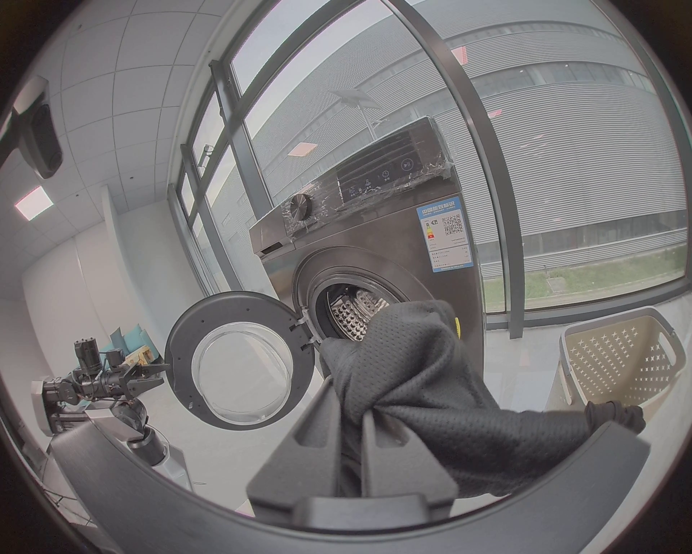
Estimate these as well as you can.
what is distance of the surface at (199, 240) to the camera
2.92 metres or so.
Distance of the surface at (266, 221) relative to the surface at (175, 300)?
That's roughly 3.71 metres.
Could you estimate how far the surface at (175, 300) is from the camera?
Looks like 2.70 metres.
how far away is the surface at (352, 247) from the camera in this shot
Maybe 0.37 metres.
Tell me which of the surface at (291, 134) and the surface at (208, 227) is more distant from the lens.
The surface at (208, 227) lies farther out.
